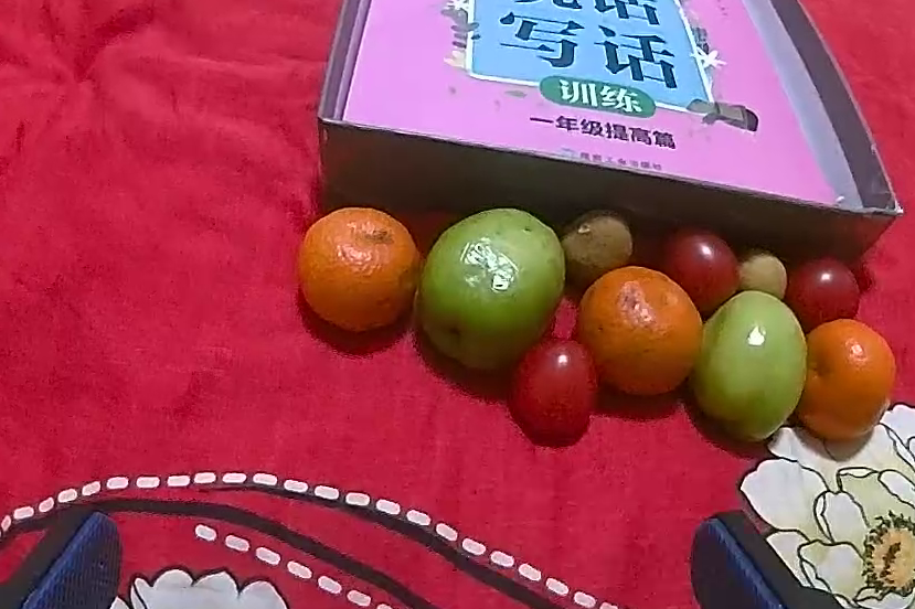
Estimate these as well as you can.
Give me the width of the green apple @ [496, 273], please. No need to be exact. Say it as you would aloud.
four centimetres
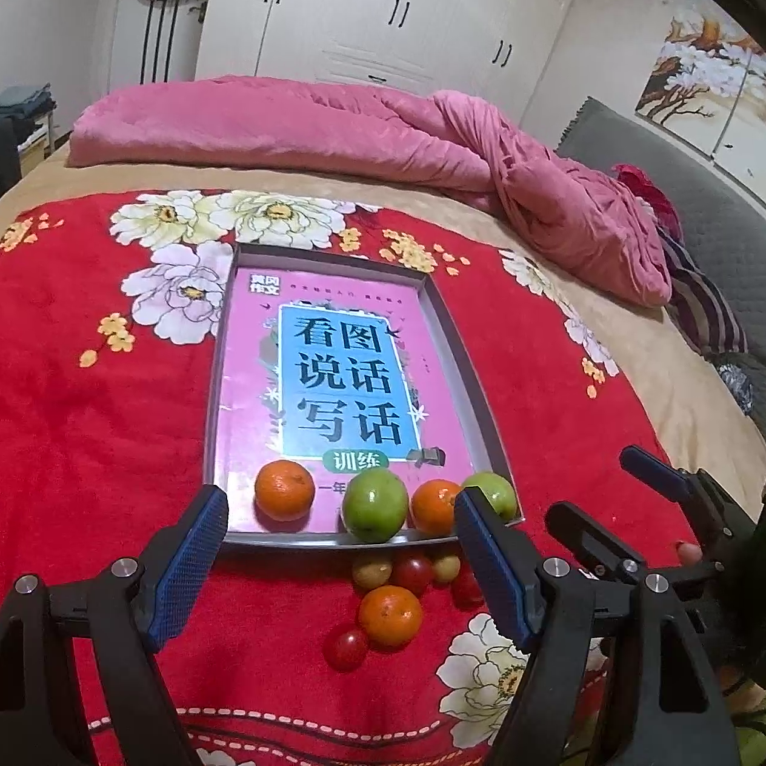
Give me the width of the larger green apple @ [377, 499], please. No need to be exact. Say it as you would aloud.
four centimetres
